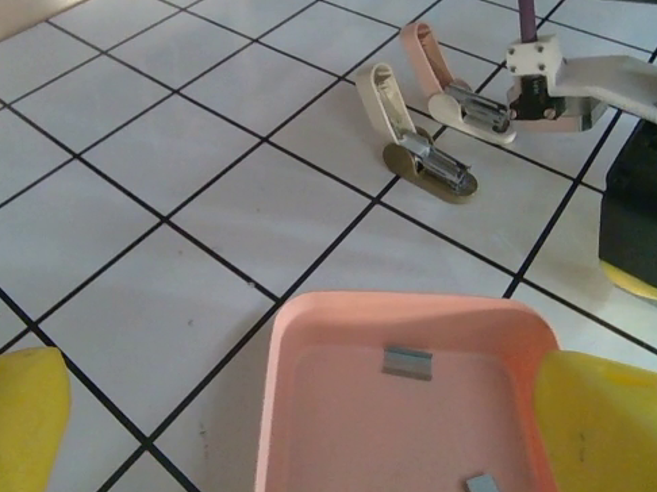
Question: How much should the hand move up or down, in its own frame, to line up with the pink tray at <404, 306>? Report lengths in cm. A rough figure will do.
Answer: 10 cm down

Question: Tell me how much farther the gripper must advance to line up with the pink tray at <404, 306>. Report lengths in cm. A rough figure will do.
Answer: 14 cm

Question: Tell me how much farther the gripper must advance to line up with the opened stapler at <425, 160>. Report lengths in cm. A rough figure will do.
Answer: 26 cm

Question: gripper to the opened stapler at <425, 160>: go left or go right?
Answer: Right

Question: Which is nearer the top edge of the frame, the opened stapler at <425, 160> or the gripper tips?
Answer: The opened stapler at <425, 160>

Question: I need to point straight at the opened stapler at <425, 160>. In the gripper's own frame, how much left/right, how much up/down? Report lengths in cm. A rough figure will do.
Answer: 9 cm right, then 7 cm down

